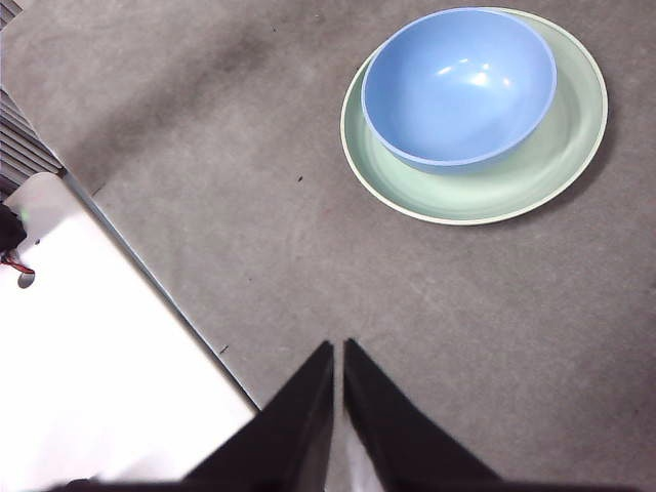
the surface at (302, 285) distance from lens = 371 mm
depth reading for the surface at (447, 267) = 347 mm
the surface at (420, 476) camera range = 67 mm
the surface at (272, 235) depth estimate = 395 mm
3D distance between the surface at (302, 285) and the surface at (447, 267) = 114 mm
camera-to-surface at (608, 319) distance = 305 mm
the surface at (326, 340) camera distance = 349 mm
lens-to-surface at (125, 42) distance = 533 mm
